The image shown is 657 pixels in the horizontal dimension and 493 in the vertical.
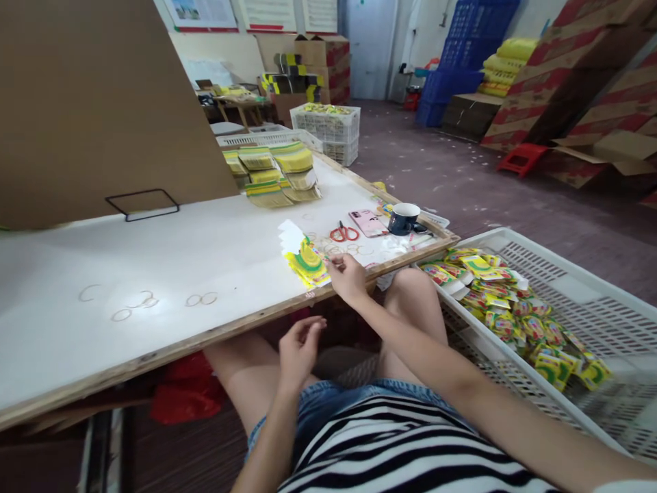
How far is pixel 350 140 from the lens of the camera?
2032 millimetres

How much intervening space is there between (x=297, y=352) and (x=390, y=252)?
0.361 meters

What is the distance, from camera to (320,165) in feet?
3.223

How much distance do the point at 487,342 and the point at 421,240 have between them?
35.5 centimetres

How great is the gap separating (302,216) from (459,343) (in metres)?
0.678

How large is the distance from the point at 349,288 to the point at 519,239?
688mm

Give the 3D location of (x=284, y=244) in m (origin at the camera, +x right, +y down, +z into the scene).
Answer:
(-0.093, -0.006, 0.479)

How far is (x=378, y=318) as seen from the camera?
34.1 cm

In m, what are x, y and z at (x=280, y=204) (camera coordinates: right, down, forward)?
(-0.151, -0.177, 0.711)

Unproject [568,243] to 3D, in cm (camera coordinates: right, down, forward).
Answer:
(176.2, -2.5, 145.8)

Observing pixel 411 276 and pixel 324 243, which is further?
pixel 324 243

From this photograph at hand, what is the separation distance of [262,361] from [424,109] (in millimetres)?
4220

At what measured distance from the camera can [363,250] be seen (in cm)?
58.4

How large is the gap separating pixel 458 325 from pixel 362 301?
375 mm

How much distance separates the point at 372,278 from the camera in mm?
512

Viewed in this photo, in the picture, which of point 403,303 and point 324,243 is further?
point 324,243

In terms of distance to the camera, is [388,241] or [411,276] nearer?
[411,276]

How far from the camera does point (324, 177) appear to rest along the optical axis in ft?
2.953

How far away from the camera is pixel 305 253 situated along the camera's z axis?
45.1 centimetres

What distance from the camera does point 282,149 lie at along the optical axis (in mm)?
660

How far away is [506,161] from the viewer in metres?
2.184
